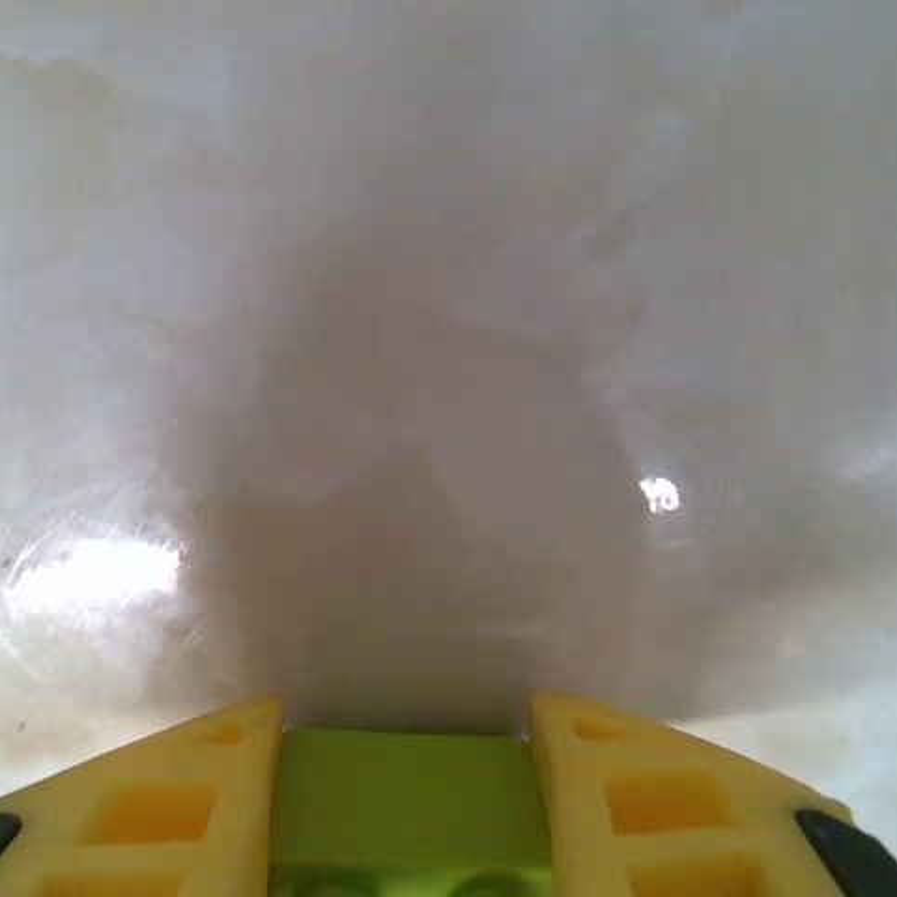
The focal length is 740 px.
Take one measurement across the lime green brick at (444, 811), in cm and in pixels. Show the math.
Actual span ≈ 2.4 cm
Opposite edges: (273, 811), (544, 811)
Span in pixels = 544 − 273 = 271 px
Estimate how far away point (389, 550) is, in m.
0.087
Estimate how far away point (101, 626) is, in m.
0.092
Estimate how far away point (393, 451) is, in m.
0.081
